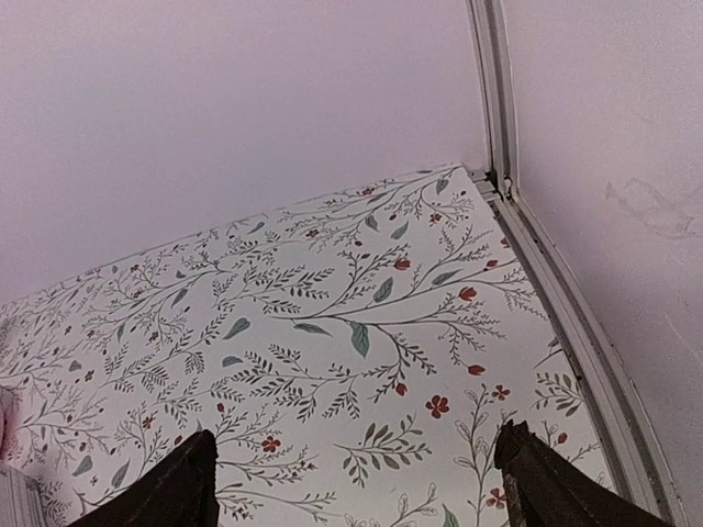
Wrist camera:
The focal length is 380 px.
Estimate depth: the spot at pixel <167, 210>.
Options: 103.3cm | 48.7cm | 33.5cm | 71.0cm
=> 48.7cm
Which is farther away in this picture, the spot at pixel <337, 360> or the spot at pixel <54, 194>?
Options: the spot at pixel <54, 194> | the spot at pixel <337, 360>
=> the spot at pixel <54, 194>
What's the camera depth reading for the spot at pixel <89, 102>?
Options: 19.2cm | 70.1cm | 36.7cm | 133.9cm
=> 36.7cm
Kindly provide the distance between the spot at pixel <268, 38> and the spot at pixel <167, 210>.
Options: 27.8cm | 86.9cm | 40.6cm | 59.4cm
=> 27.8cm
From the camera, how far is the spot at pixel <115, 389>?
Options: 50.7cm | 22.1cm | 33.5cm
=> 33.5cm
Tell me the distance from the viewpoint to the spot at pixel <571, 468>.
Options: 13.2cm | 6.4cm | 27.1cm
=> 6.4cm
